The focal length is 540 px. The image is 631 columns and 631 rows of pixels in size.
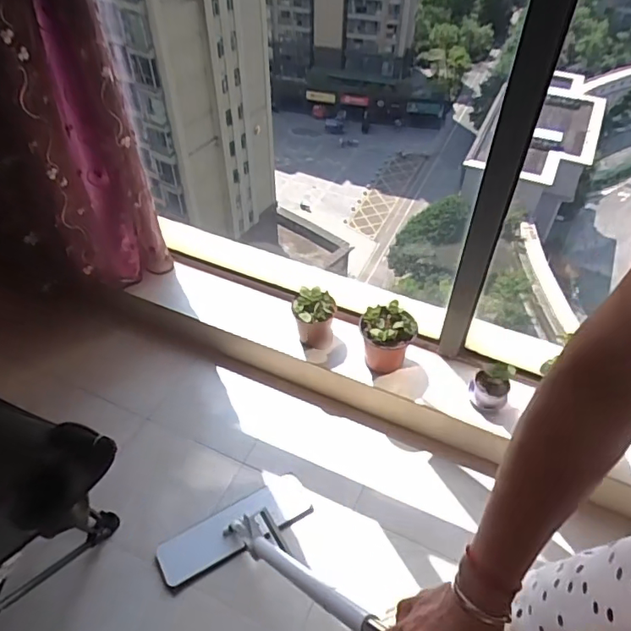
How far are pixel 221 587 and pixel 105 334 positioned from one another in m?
0.816

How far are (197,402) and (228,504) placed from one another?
0.289 meters

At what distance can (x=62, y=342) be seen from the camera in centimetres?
160.0

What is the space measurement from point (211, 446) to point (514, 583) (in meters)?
1.041

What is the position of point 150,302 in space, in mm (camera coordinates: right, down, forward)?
(-470, -37, 1539)

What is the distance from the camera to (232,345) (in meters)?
1.519

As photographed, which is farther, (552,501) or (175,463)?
(175,463)

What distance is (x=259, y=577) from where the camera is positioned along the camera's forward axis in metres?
1.154

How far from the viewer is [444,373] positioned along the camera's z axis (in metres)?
1.392

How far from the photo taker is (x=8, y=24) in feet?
3.514

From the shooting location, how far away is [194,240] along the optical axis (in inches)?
69.93

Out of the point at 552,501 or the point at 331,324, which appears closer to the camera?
the point at 552,501

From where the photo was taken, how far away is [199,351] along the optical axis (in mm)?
1545

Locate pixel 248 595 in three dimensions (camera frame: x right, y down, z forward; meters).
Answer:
(-0.142, 0.590, 1.134)

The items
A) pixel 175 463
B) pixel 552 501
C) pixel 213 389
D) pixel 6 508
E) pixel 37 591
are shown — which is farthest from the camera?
pixel 213 389

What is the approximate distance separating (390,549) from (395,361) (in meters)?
0.435

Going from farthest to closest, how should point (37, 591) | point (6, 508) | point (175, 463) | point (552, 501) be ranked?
point (175, 463) > point (37, 591) > point (6, 508) > point (552, 501)

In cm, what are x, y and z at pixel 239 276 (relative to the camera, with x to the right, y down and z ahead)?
(-22.3, -11.6, 158.7)

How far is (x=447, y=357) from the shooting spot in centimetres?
142.3

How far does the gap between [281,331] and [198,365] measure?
0.256m

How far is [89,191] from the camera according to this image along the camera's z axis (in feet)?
4.605

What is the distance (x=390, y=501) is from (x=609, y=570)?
2.646 feet
